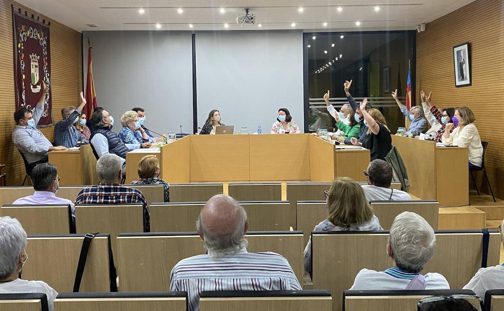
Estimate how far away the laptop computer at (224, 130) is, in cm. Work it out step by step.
Opposite edges: (215, 129), (233, 129)
Actual size ≈ 33.5 cm
Apparent size = 233 − 215 = 18 px
Focal length ≈ 480 px
Depth = focal length × actual size ÷ apparent size = 480 × 33.5 ÷ 18 = 893.3 cm
